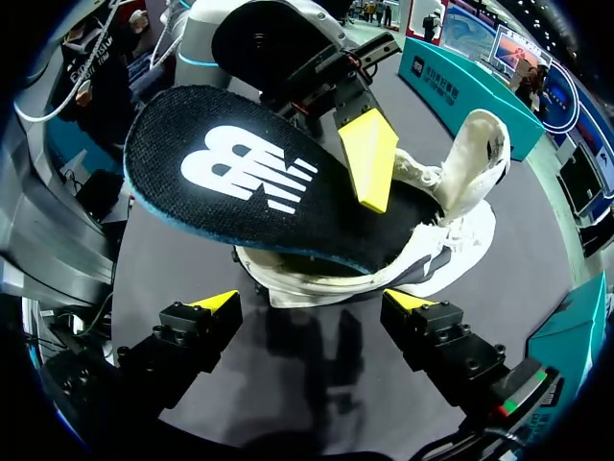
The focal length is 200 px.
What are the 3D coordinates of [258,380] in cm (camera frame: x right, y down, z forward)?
(-5.2, 15.7, 15.0)

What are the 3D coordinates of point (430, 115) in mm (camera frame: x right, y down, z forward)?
(266, -235, 354)

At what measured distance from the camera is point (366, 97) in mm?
89

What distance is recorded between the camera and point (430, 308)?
0.068 meters

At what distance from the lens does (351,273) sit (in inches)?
5.01

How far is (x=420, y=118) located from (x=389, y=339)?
407 mm

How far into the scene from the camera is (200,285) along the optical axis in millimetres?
196

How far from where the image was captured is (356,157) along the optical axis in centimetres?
8.4

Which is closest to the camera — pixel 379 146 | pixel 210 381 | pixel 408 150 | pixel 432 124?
pixel 379 146

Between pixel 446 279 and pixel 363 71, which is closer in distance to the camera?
pixel 363 71

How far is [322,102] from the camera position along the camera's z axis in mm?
126

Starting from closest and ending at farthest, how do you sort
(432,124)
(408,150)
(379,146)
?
(379,146) < (408,150) < (432,124)

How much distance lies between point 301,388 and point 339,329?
0.239ft

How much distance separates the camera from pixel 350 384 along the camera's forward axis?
0.486 ft

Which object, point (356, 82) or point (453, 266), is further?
point (453, 266)

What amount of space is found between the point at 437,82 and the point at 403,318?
1.593ft

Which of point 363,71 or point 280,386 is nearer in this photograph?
point 363,71

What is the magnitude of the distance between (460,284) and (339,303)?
15.5 centimetres

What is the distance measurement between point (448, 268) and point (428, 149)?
22.8cm

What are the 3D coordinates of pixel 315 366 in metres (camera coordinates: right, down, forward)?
(0.004, 0.139, 0.159)

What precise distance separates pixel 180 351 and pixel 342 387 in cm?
17.1

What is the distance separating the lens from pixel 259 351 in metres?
0.165

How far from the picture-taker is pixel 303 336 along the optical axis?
174mm
